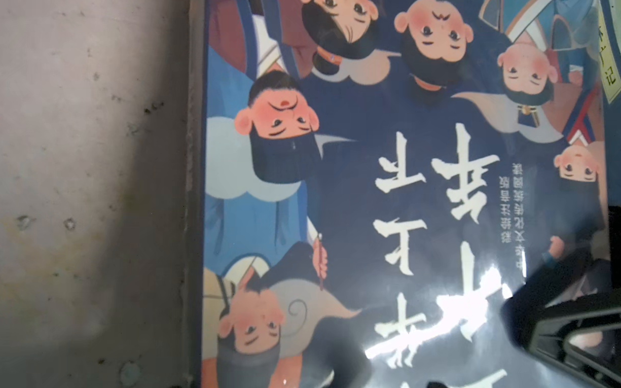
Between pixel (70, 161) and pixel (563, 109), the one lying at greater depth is pixel (563, 109).
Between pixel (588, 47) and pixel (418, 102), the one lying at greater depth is pixel (588, 47).
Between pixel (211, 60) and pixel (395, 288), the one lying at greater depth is pixel (395, 288).
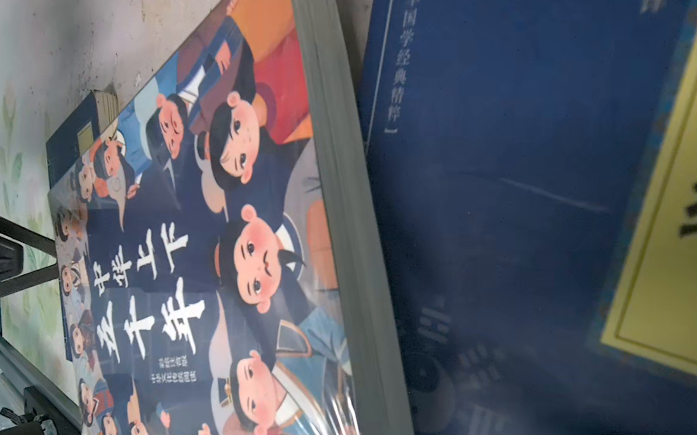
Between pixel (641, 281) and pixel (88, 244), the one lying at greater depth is pixel (88, 244).
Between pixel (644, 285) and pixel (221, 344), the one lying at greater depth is pixel (221, 344).
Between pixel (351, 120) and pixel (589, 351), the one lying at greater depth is pixel (351, 120).
